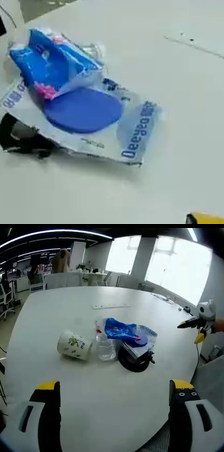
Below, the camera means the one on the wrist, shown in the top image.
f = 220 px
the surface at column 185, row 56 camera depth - 426 millimeters
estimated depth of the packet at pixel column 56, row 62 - 314 millimeters
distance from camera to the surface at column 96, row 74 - 319 millimeters
